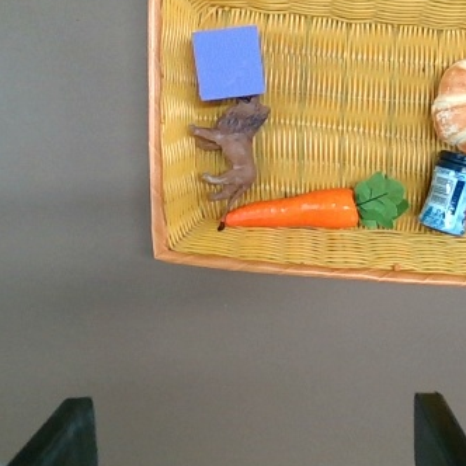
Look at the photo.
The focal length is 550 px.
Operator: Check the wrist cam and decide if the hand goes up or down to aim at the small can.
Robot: up
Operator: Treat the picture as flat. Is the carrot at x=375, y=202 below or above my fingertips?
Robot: above
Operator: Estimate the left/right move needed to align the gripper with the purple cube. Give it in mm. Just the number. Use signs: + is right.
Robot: -43
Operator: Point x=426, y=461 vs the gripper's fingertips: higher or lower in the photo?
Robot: lower
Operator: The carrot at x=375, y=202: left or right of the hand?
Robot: right
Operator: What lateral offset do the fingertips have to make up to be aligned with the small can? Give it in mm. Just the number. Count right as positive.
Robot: 177
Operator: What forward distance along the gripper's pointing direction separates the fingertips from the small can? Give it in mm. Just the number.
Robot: 370
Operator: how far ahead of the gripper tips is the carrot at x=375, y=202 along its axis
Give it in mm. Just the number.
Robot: 382
